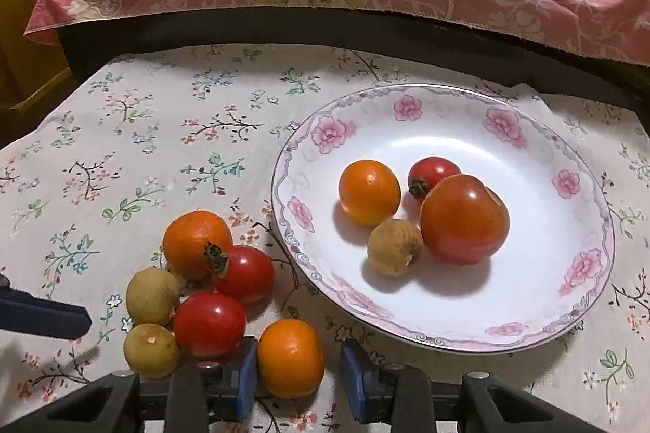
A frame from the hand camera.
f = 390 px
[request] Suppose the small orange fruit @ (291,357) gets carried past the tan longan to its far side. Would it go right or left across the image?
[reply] Right.
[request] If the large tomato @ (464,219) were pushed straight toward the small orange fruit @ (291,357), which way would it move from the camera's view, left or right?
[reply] Left.
